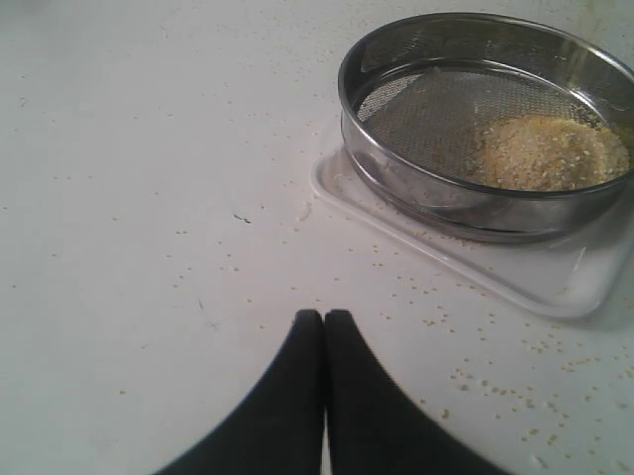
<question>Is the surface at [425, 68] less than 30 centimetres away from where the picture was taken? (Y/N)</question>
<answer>N</answer>
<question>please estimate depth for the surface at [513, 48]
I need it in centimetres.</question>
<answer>39.0</answer>
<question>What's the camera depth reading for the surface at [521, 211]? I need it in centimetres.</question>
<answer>26.6</answer>
